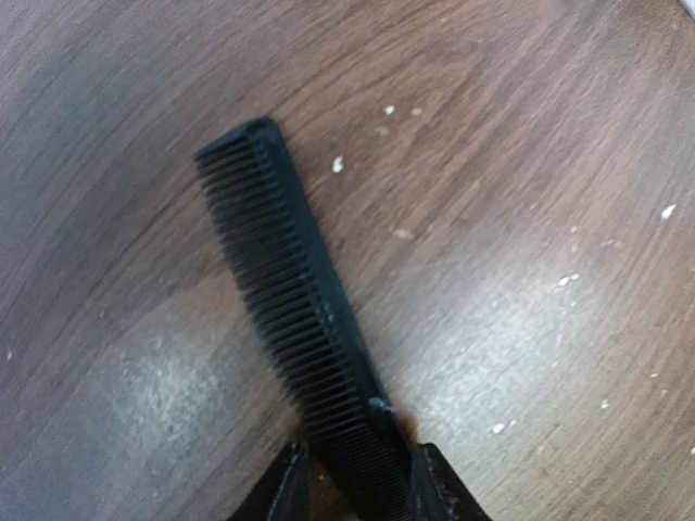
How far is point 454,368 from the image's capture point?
3.86 inches

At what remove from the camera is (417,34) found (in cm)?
9.5

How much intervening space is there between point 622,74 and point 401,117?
0.320 feet

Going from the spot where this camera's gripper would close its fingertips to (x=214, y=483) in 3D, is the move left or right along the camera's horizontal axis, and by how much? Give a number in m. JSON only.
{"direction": "left", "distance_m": 0.045}

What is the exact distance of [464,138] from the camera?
9.7 cm

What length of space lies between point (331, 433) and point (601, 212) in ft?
0.358

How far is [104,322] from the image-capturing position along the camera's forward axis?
0.293 ft

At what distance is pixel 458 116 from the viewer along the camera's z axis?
9.7 cm

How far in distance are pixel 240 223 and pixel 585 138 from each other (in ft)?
0.368

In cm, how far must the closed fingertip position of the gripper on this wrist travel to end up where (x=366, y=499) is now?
1.7

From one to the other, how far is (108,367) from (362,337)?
0.077 m

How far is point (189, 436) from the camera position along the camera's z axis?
0.303 ft

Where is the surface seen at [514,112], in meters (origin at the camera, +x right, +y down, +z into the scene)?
(0.048, -0.049, 0.098)

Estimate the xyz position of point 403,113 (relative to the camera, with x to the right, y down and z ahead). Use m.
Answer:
(0.013, -0.044, 0.095)

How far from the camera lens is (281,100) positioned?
9.2 cm

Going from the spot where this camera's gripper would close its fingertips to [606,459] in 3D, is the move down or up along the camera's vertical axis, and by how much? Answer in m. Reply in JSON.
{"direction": "down", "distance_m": 0.019}

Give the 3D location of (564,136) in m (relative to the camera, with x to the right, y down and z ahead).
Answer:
(0.067, -0.044, 0.100)

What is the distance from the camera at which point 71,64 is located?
85 millimetres

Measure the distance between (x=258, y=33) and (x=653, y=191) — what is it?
0.147 meters

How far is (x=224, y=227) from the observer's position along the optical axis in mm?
92

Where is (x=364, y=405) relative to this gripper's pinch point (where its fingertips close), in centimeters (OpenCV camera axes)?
(0.1, -1.6, 0.2)

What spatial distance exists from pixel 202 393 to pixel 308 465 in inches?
1.39
